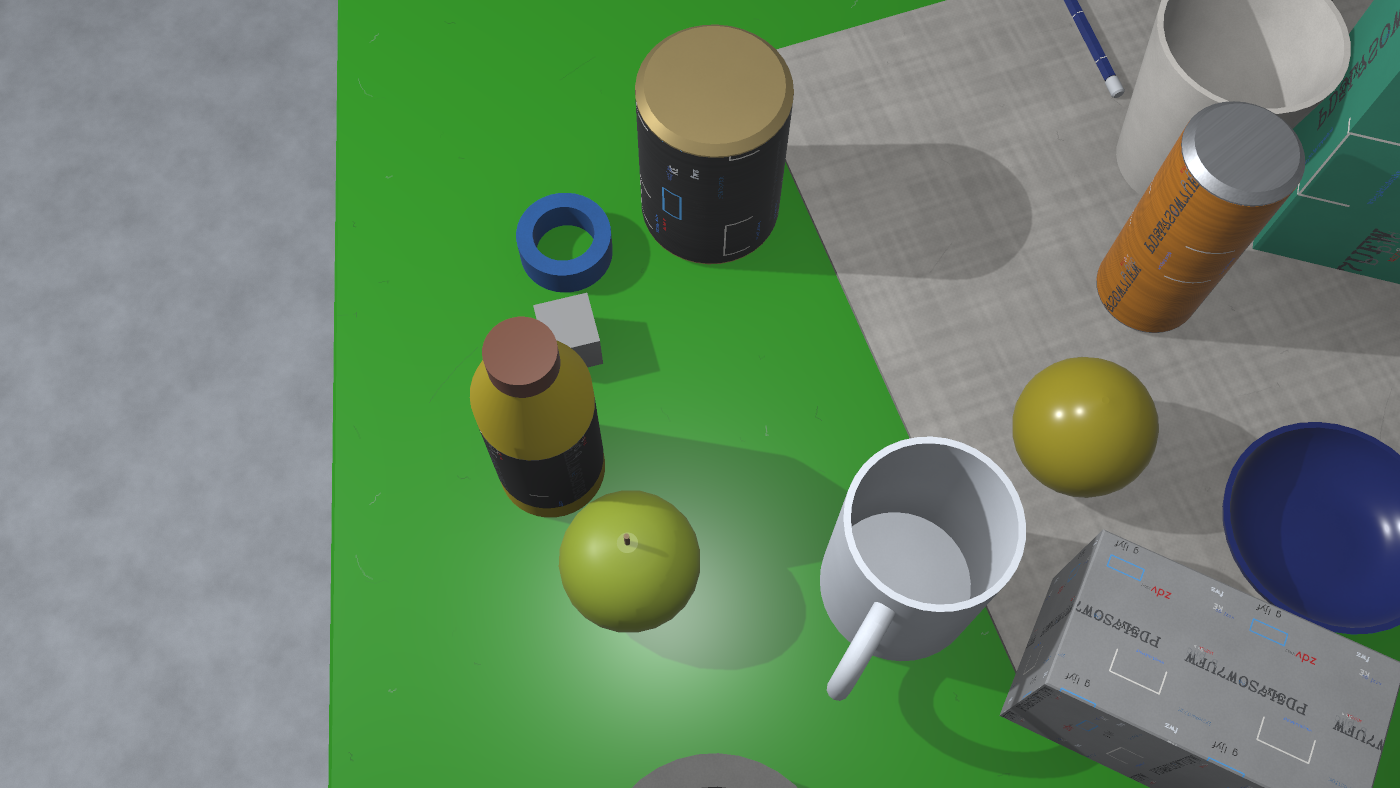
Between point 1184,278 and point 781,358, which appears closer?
point 1184,278

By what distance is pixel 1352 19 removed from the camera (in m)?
0.749

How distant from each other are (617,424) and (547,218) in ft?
0.390

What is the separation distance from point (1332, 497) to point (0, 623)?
1.315 m

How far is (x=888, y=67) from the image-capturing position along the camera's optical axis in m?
0.732

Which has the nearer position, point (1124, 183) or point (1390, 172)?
point (1390, 172)

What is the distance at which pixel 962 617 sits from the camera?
0.528 metres

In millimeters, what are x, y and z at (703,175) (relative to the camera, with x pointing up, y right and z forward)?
(102, 2, 601)

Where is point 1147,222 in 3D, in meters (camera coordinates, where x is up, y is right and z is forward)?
(0.080, 0.209, 0.602)

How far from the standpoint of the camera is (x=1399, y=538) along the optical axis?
61.7 centimetres

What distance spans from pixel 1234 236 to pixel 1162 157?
100 millimetres

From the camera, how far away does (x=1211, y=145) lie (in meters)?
0.555

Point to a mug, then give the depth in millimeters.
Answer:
(919,549), 618 millimeters

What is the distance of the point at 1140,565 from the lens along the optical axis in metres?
0.536

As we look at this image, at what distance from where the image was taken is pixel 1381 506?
62.4 centimetres

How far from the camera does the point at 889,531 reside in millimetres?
621

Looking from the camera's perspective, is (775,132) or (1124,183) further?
(1124,183)

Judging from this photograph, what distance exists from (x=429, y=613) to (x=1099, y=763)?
316 mm

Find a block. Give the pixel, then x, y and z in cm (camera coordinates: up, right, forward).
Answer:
(573, 326), at (3.3, -6.3, 63.9)
